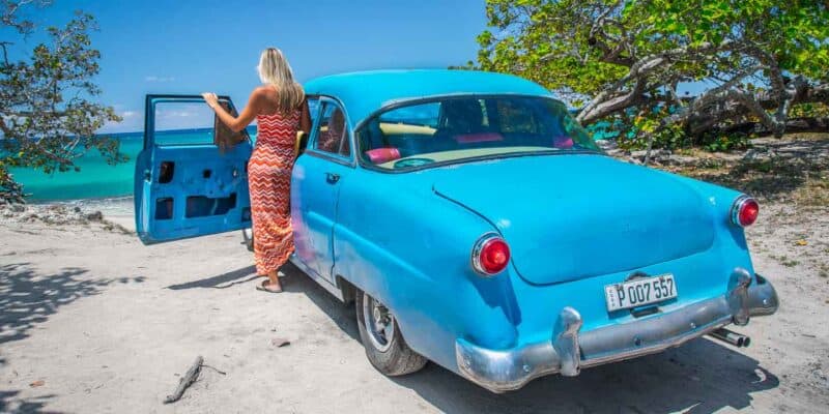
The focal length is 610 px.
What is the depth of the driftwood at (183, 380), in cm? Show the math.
Edges: (202, 356), (165, 403)
Actual size ≈ 37.2 cm
Apparent size = √((202 - 165)² + (403 - 356)²) = 60 px
Distance = focal length · actual size / apparent size = 610 · 37.2 / 60 = 378.2 cm
